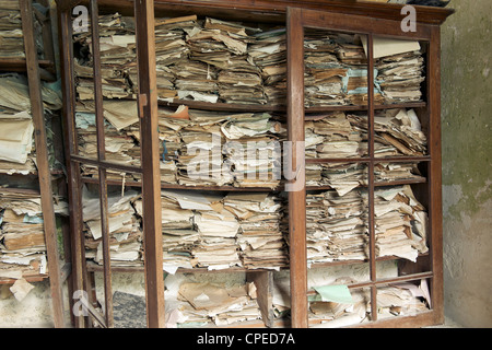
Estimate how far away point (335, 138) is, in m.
1.910
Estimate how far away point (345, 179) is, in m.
1.921
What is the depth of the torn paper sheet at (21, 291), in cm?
175.5
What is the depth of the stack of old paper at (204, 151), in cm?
183.4
